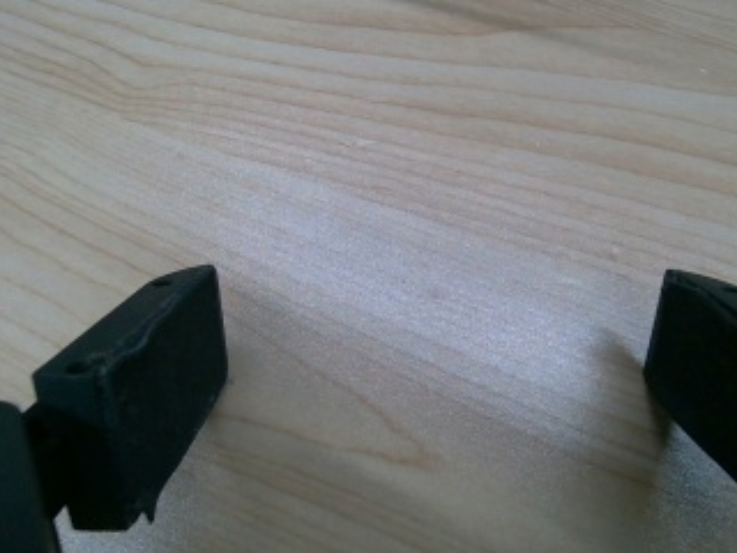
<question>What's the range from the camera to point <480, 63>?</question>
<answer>13.7 cm</answer>
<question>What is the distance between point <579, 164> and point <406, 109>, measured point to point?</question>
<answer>4.6 cm</answer>
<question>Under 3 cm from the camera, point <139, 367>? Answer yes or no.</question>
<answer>no</answer>
